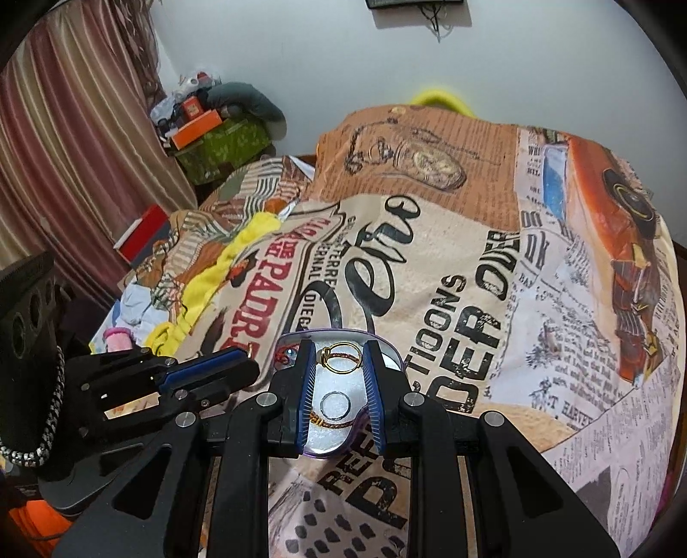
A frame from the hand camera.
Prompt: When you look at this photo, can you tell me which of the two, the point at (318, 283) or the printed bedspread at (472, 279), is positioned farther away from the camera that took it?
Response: the point at (318, 283)

